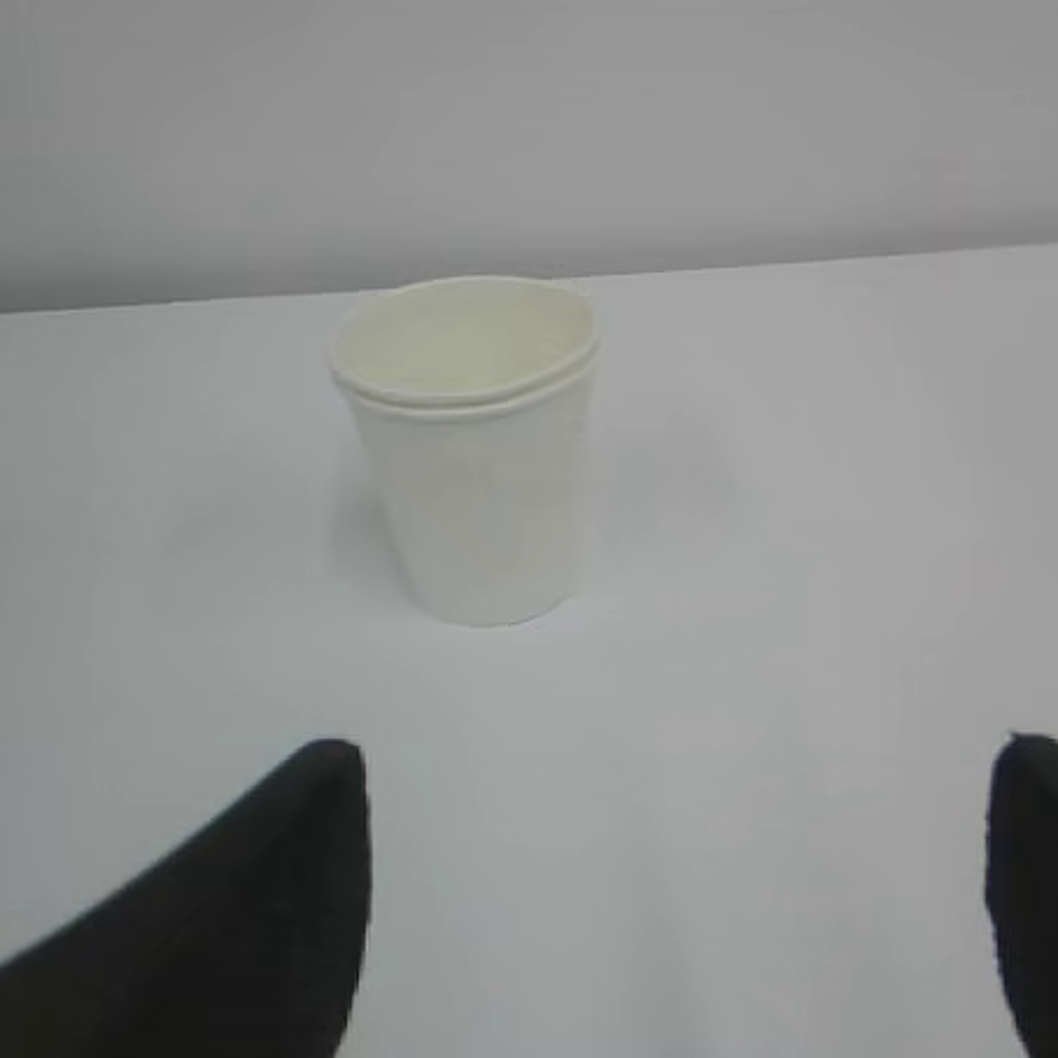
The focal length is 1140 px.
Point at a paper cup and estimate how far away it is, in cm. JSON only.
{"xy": [462, 374], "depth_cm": 34.6}
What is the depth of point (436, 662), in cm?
32.8
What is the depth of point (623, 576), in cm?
35.9
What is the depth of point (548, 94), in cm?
51.5
